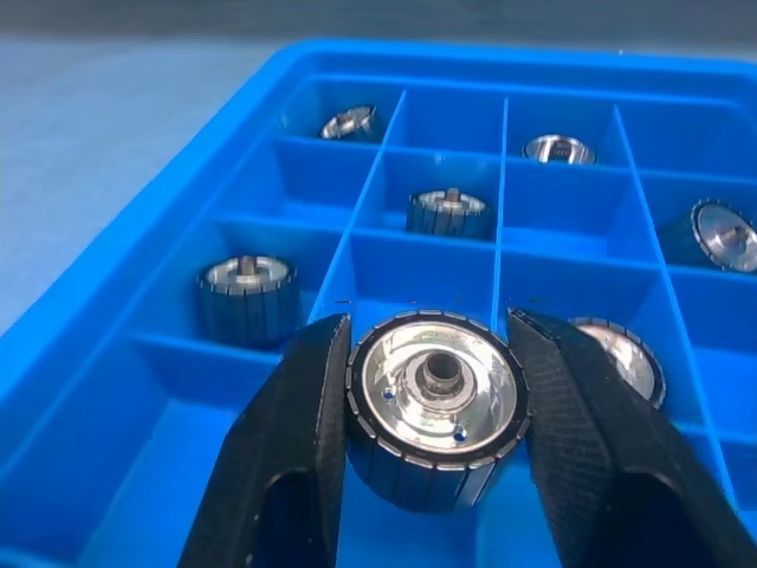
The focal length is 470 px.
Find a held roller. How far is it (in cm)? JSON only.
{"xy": [435, 404], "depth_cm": 8.9}
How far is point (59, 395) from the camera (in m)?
0.11
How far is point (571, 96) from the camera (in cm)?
19.8
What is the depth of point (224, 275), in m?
0.15
